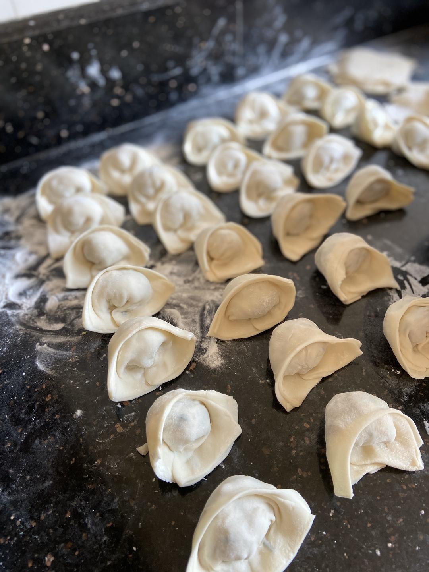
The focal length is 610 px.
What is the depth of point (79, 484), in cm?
30.3
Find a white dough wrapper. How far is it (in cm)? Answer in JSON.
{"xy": [367, 439], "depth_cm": 29.8}
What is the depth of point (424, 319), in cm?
33.4
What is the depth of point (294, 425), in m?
0.32
